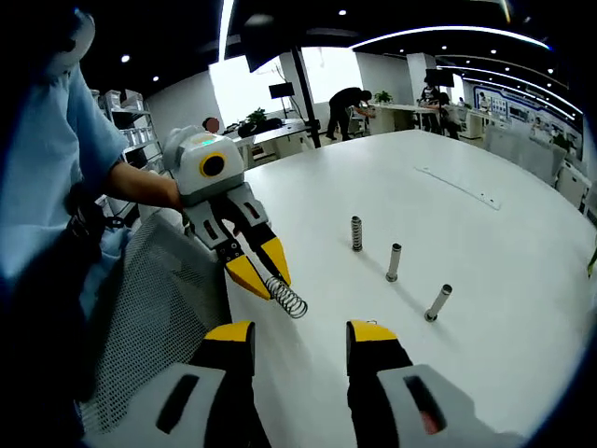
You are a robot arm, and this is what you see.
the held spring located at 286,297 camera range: 15.7 centimetres
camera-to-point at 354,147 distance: 76.9 centimetres
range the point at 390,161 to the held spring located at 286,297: 59.4 centimetres
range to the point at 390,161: 57.8 centimetres
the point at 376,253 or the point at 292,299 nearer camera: the point at 292,299
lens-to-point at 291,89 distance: 348.5 centimetres
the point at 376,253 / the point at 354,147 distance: 63.3 centimetres
